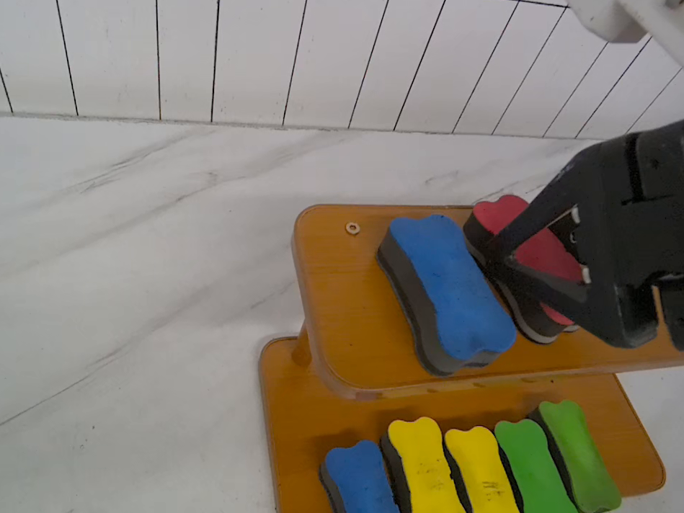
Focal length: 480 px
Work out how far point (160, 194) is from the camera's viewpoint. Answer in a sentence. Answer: Looking through the camera, point (160, 194) is about 406 millimeters away.
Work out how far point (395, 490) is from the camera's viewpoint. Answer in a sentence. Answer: Looking through the camera, point (395, 490) is about 304 millimeters away.
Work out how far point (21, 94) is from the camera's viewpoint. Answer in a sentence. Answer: Looking through the camera, point (21, 94) is about 421 millimeters away.
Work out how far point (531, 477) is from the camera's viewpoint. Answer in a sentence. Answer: Looking through the camera, point (531, 477) is about 321 millimeters away.
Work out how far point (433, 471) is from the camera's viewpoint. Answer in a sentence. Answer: Looking through the camera, point (433, 471) is about 304 millimeters away.
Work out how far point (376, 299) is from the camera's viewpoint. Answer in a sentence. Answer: Looking through the camera, point (376, 299) is about 226 millimeters away.
